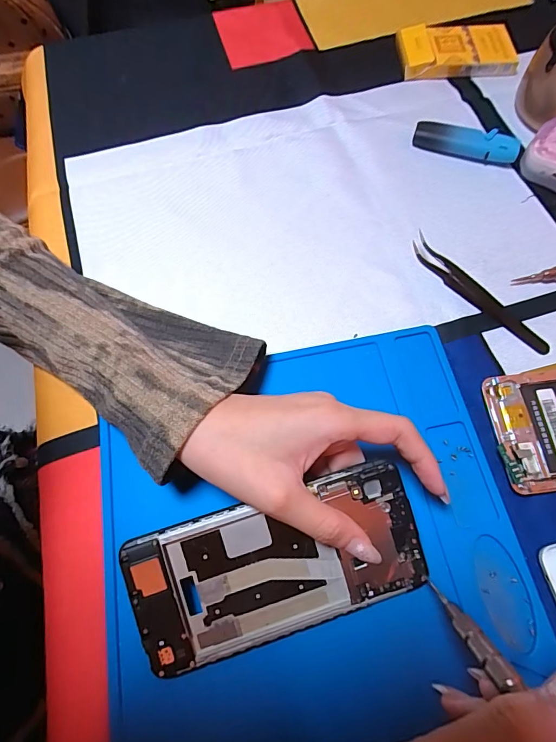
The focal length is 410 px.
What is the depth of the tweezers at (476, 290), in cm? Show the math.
Edge pixels: (413, 241), (545, 355)
Real size parallel to the image plane ≈ 12.1 cm
Size in the image = √((545 − 413)² + (355 − 241)²) = 174 px
Distance = focal length × real size / size in the image = 410 × 12.1 / 174 = 28.5 cm
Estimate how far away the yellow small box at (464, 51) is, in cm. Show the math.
Edge pixels: (399, 54), (515, 49)
Real size parallel to the image plane ≈ 10.8 cm
Size in the image = √((515 − 399)² + (54 − 49)²) = 116 px
Distance = focal length × real size / size in the image = 410 × 10.8 / 116 = 38.2 cm
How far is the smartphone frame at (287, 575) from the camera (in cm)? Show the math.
Edge pixels: (134, 616), (414, 520)
Real size parallel to the image plane ≈ 15.4 cm
Size in the image = √((414 − 134)² + (616 − 520)²) = 296 px
Distance = focal length × real size / size in the image = 410 × 15.4 / 296 = 21.3 cm
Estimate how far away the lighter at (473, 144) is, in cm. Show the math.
Edge pixels: (413, 135), (521, 151)
Real size parallel to the image plane ≈ 9.0 cm
Size in the image = √((521 − 413)² + (151 − 135)²) = 109 px
Distance = focal length × real size / size in the image = 410 × 9.0 / 109 = 33.9 cm
